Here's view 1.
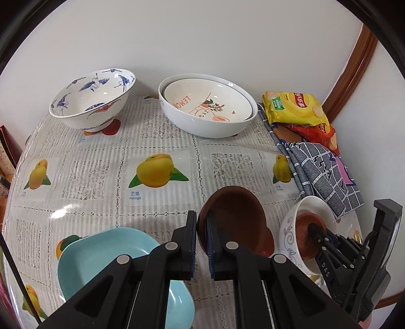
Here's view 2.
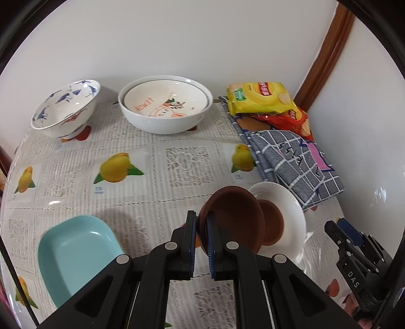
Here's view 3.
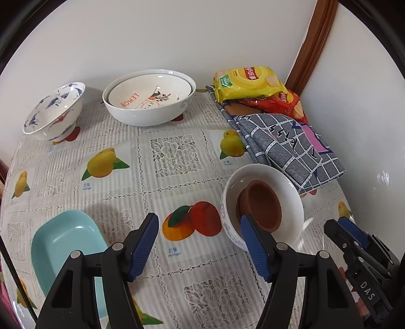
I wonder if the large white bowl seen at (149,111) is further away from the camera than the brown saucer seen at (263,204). Yep.
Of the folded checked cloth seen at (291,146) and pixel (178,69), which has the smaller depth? The folded checked cloth seen at (291,146).
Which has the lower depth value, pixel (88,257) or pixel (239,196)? Pixel (88,257).
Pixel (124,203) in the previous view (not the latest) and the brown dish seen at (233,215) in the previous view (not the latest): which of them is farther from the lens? Pixel (124,203) in the previous view (not the latest).
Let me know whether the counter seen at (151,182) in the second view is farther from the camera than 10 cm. Yep.
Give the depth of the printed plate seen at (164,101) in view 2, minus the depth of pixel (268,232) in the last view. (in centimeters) 25.8 cm.
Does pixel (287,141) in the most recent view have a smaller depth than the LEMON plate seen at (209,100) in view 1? Yep.
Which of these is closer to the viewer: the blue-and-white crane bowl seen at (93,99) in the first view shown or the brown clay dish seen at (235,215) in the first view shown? The brown clay dish.
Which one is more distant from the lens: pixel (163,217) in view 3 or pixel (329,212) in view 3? Pixel (329,212) in view 3.
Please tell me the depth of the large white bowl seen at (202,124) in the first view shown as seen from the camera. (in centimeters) 22.6 cm.
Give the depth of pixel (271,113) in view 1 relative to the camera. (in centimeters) 32.6 cm.
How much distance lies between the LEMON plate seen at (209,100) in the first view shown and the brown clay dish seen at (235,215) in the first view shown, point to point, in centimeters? 29.5 cm.
